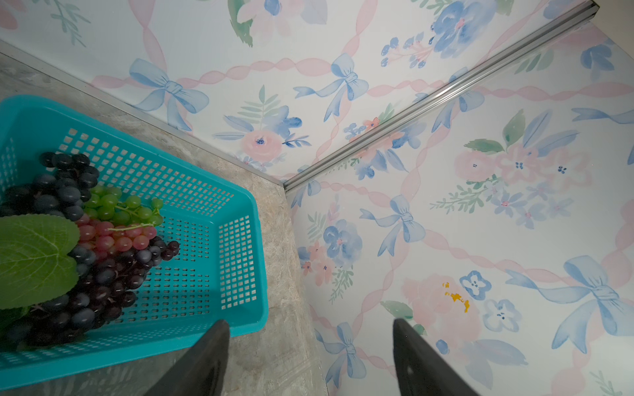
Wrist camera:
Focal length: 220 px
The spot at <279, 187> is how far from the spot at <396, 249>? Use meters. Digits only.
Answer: 0.446
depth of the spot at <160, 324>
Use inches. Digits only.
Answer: 13.4
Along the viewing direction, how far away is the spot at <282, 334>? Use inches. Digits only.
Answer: 21.8
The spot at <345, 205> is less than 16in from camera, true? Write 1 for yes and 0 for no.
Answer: 0
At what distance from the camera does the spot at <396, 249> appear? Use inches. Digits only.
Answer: 26.1
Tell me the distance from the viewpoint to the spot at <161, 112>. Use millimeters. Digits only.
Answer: 493
